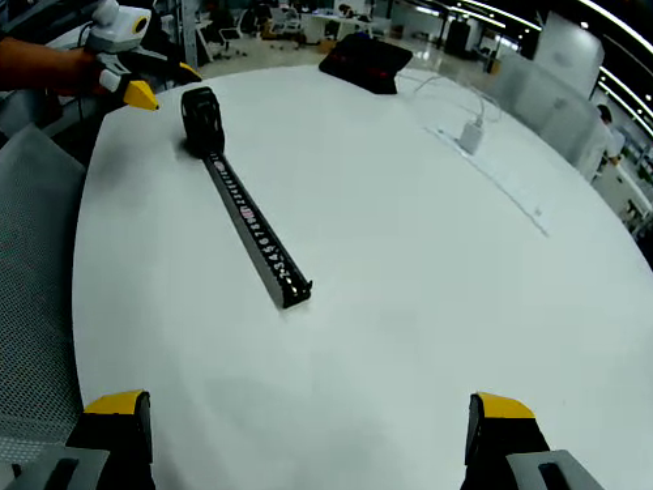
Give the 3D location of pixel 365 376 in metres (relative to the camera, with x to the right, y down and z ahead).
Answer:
(0.029, 0.095, 0.184)

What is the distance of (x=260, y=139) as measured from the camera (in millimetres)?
359

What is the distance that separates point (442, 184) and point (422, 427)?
294mm

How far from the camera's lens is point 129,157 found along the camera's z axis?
321mm

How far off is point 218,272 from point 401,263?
16.5 cm

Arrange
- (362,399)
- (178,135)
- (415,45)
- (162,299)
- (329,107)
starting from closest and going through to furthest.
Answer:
(362,399), (162,299), (178,135), (329,107), (415,45)

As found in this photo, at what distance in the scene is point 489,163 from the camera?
0.419 meters

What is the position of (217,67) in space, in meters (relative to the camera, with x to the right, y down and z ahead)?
(-1.196, -2.053, 2.506)

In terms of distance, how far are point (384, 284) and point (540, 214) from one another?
0.337 metres

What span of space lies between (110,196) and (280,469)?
34.8 centimetres

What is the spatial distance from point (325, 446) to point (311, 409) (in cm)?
2.9

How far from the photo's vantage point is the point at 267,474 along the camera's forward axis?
0.131 meters

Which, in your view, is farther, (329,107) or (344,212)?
(329,107)

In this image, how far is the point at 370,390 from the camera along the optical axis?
17.8 centimetres

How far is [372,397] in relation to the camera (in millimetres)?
174

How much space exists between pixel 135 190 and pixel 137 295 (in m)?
0.157

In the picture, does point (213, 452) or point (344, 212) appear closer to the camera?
point (213, 452)

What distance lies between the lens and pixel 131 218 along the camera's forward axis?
0.812 feet

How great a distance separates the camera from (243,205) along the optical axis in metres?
0.263

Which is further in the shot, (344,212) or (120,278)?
(344,212)

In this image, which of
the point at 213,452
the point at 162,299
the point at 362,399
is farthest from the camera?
the point at 162,299

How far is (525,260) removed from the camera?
28.3 cm

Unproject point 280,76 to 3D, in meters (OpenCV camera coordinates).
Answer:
(-0.102, -0.398, 0.557)
